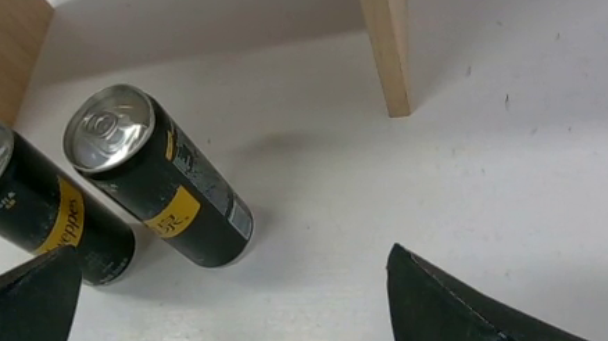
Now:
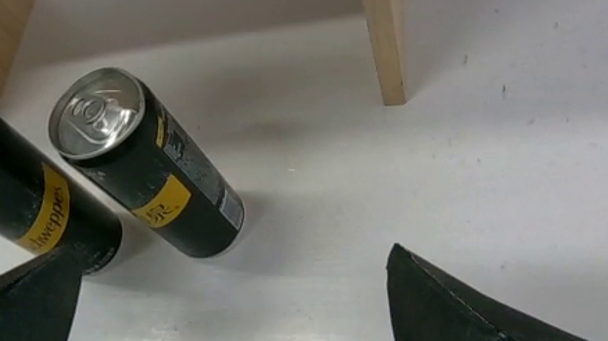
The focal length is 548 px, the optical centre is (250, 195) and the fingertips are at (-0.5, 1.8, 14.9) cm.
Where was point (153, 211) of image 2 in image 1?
[164, 222]
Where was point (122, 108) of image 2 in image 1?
[133, 123]
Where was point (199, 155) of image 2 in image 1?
[208, 167]
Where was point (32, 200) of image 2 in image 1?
[48, 212]
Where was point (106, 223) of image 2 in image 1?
[119, 234]
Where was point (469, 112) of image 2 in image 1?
[473, 123]
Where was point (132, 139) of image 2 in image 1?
[143, 152]
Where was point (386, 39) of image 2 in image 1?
[389, 53]
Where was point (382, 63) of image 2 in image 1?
[385, 76]
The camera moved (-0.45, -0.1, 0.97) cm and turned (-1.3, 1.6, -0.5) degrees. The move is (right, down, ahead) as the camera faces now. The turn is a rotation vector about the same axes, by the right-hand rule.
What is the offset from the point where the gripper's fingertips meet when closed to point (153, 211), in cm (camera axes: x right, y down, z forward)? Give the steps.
Same point in image 1: (164, 222)
Lens distortion: small
Without the rotation = (164, 222) rotated by (1.3, -1.6, 0.5) degrees = (148, 209)
Disparity in x = 148 - 153 = -5 px, too small to triangulate
Depth ≈ 30.7 cm
Right of the camera = (x - centre x) × depth / focal length = (153 - 250) × 30.7 / 548 = -5.4 cm
Down from the camera = (y - centre y) × depth / focal length = (211 - 195) × 30.7 / 548 = 0.9 cm
Offset = (right, down, depth) - fingertips = (-5.4, 0.9, 30.7) - (-0.5, 1.8, 14.9) = (-4.9, -0.9, 15.8) cm
Is that point where the fingertips would close? no
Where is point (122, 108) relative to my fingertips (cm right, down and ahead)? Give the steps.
Same point in image 1: (133, 123)
Lens distortion: small
Without the rotation = (133, 123) rotated by (1.3, -1.6, 0.5) degrees = (117, 109)
Disparity in x = 117 - 122 = -5 px, too small to triangulate
Depth ≈ 26.4 cm
Right of the camera = (x - centre x) × depth / focal length = (122 - 250) × 26.4 / 548 = -6.2 cm
Down from the camera = (y - centre y) × depth / focal length = (108 - 195) × 26.4 / 548 = -4.2 cm
Offset = (right, down, depth) - fingertips = (-6.2, -4.2, 26.4) - (-0.5, 1.8, 14.9) = (-5.7, -6.0, 11.5) cm
Is that point where the fingertips would close? no
